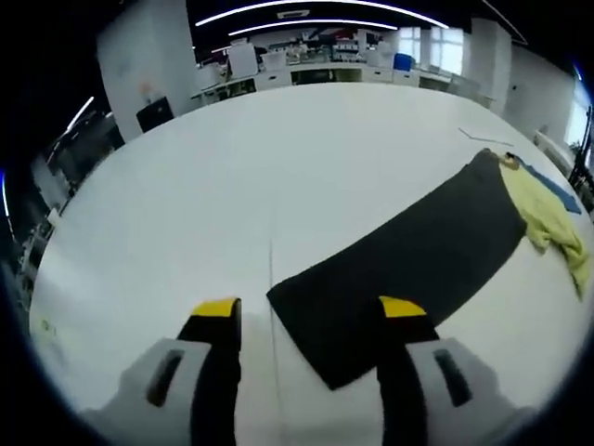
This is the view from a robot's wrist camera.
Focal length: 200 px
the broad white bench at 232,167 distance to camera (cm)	28
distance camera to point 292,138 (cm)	32
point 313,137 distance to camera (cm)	32
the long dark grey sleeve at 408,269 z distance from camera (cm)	14
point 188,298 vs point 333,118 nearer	point 188,298
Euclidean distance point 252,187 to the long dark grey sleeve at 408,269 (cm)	20
